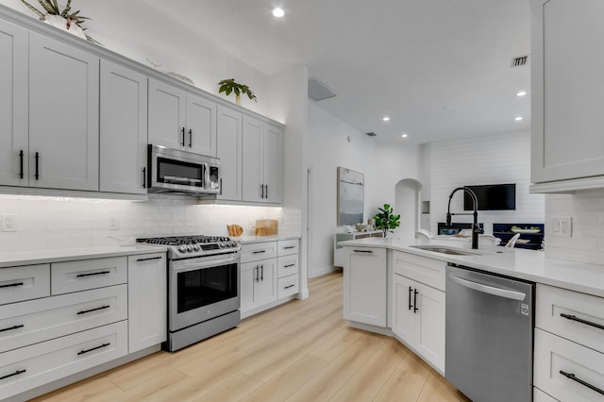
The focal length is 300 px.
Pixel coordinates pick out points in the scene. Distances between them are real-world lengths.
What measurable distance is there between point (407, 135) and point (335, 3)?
5.50 m

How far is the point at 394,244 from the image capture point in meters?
2.88

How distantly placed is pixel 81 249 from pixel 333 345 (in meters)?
2.27

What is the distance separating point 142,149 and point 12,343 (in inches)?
64.9

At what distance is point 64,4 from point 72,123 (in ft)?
3.66

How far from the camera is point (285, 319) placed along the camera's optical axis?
135 inches

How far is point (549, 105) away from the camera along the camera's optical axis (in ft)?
5.45

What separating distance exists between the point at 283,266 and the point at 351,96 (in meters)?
3.30

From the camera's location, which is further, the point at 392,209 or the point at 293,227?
the point at 392,209

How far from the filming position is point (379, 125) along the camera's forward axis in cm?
708

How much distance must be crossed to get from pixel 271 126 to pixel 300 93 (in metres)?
0.65

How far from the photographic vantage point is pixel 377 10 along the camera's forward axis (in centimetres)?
308

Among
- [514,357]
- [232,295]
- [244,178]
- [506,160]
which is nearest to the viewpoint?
[514,357]

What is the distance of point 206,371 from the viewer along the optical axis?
2279 millimetres

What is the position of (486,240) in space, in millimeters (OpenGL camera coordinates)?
(1600, -340, -2602)

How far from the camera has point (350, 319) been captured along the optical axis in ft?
10.1

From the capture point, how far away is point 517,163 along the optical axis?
7484 mm

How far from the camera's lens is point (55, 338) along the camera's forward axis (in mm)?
1953

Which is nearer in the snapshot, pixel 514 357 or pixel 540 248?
pixel 514 357

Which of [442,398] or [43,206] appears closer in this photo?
[442,398]

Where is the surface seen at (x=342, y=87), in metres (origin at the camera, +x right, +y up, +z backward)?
(0.67, 1.90, -5.01)

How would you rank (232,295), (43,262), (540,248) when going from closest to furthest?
(43,262) → (232,295) → (540,248)

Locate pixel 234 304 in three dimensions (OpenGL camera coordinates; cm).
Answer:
(-71, -108, -314)
